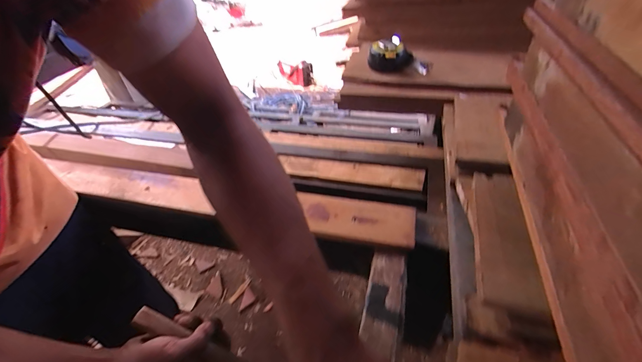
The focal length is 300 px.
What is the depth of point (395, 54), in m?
0.56
